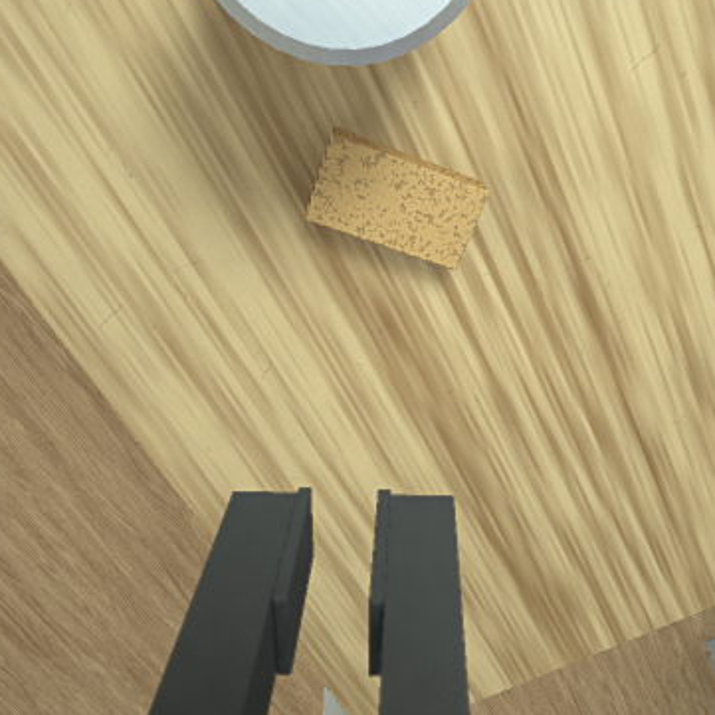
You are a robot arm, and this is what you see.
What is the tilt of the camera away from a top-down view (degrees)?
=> around 27°
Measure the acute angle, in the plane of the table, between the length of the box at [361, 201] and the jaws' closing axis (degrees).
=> around 20°
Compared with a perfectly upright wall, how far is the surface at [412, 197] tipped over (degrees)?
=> around 90°
